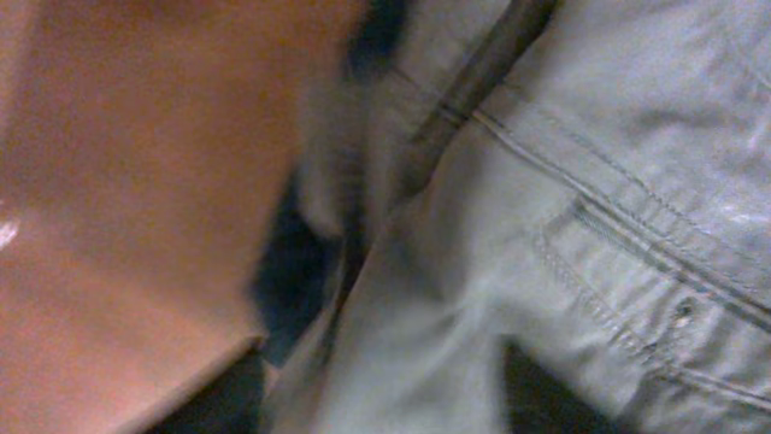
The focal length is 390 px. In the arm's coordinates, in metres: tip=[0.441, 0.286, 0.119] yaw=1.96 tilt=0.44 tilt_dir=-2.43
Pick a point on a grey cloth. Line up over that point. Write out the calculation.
Grey cloth: pixel (563, 152)
Spot straight below the gripper: (416, 273)
Gap right in the image ≈ 0.074 m
Gap up in the image ≈ 0.064 m
Image right, in the arm's axes = (cos(yaw), sin(yaw)) = (cos(1.96), sin(1.96)) = (-0.379, 0.925)
Image up, in the arm's axes = (-sin(yaw), cos(yaw)) = (-0.925, -0.379)
Move = gap right × image right + gap up × image up = 0.074 × (-0.379, 0.925) + 0.064 × (-0.925, -0.379) = (-0.087, 0.044) m
Target = tip + move = (0.441, 0.286) + (-0.087, 0.044) = (0.354, 0.330) m
Length of the move = √((-0.087)² + 0.044²) = 0.097 m
Already lined up (within 0.02 m)? 0.097 ≥ 0.02, so no
